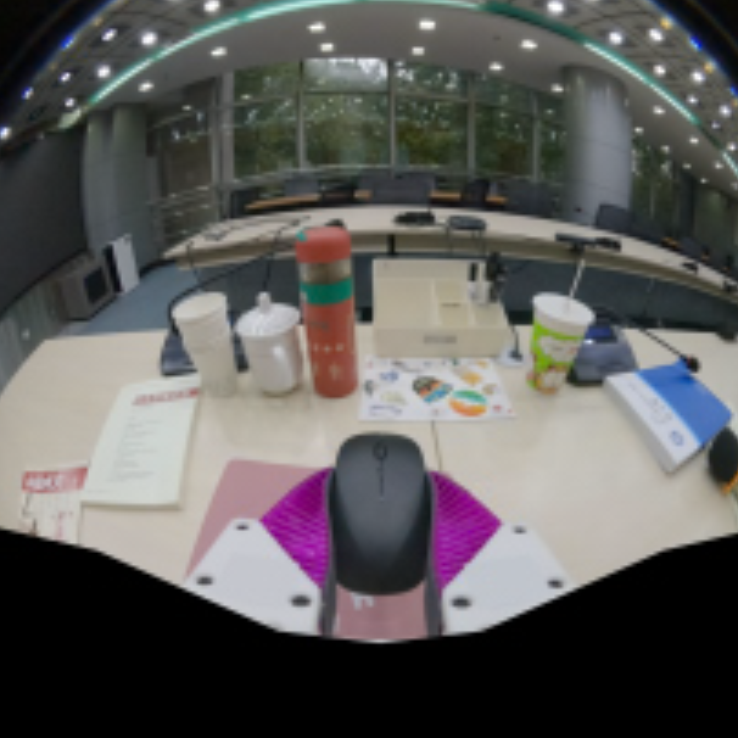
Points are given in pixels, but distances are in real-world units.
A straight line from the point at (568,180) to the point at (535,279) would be 90in long.
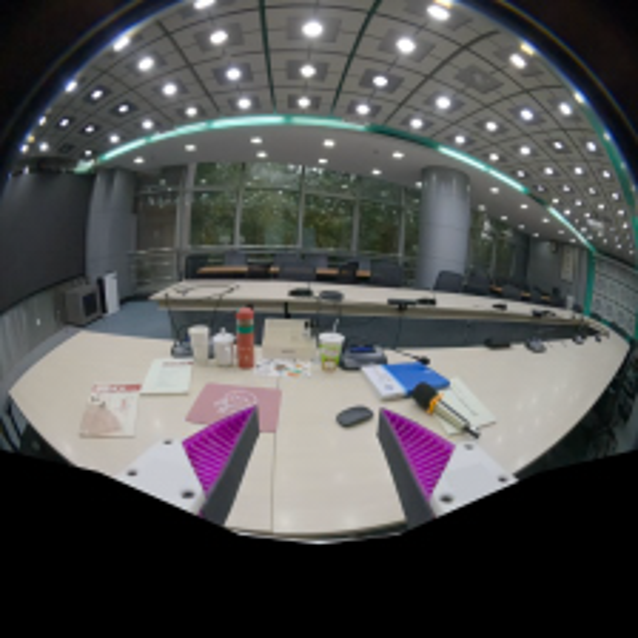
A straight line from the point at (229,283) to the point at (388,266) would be 91in long.
